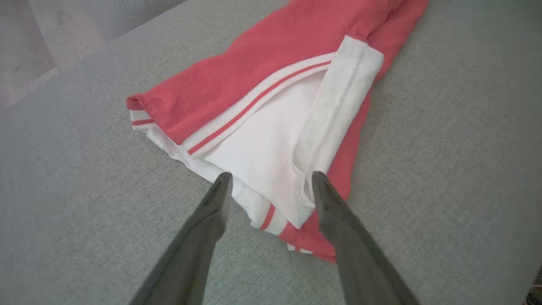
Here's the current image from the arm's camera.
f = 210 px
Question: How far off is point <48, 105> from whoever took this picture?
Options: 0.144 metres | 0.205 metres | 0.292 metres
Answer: 0.205 metres

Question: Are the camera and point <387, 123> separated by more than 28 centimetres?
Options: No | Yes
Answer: No

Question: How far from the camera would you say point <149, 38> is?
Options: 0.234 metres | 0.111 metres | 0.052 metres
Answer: 0.234 metres

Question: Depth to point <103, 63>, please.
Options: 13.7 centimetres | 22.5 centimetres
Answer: 22.5 centimetres

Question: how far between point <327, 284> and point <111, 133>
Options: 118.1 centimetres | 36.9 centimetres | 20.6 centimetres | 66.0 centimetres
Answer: 20.6 centimetres

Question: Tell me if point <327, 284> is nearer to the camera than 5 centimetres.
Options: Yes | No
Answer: No

